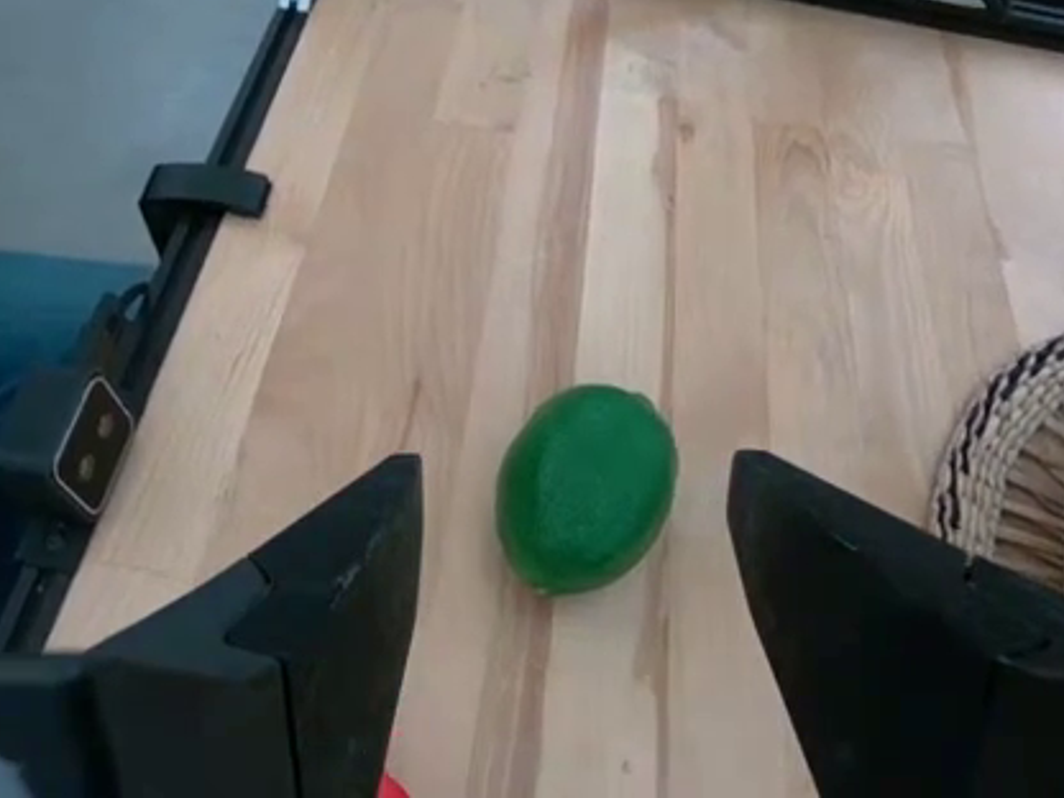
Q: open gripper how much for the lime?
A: ~67mm
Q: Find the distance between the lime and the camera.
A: ~305mm
